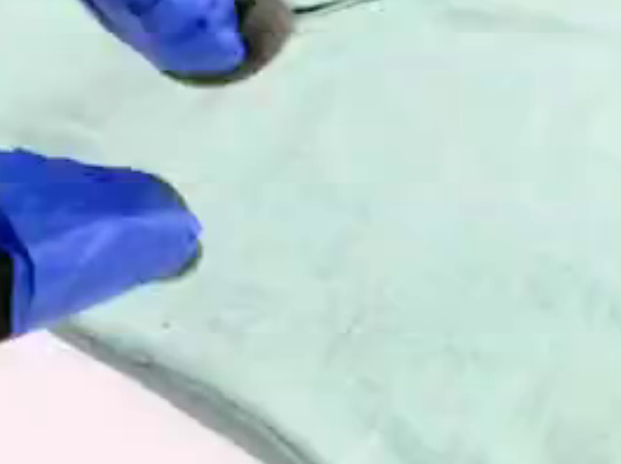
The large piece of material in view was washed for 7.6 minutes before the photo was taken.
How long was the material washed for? 7.6 minutes
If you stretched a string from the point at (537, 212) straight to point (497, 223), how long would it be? 1.0 cm
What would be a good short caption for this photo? Gripper fingers over pale green fabric
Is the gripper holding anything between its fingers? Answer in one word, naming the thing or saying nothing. Nothing
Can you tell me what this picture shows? Two gripper fingers wrapped in blue material reach in from the left over a pale mint-green cloth, with a pinkish-white area at the bottom left corner.
